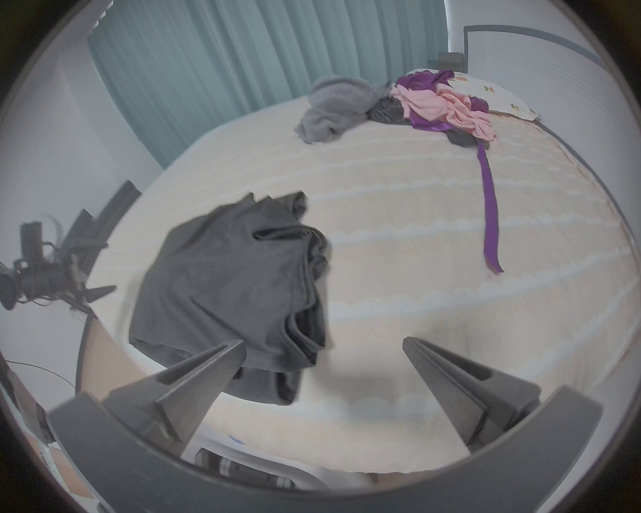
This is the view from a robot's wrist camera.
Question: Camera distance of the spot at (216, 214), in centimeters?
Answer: 23.0 centimeters

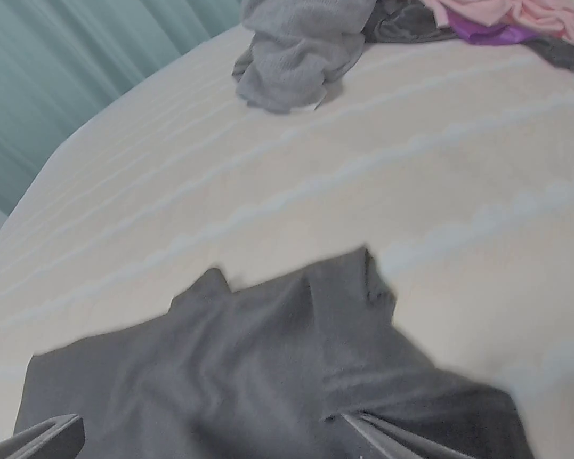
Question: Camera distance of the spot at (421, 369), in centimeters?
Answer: 10.0 centimeters

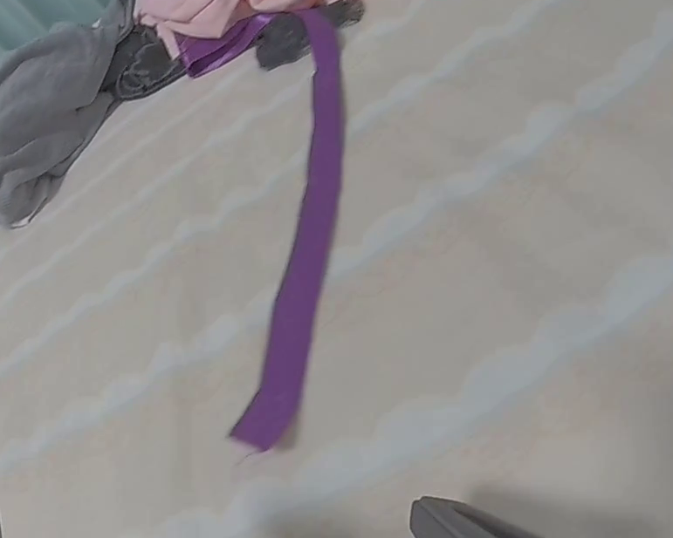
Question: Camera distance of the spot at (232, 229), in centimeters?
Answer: 22.4 centimeters

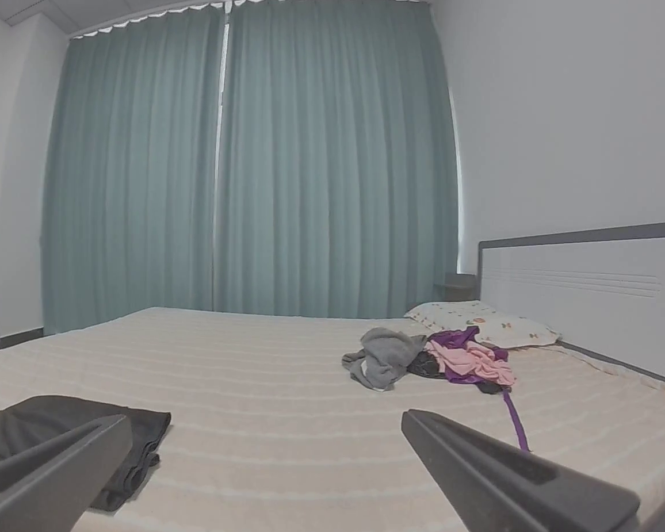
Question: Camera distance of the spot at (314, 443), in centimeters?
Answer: 47.0 centimeters

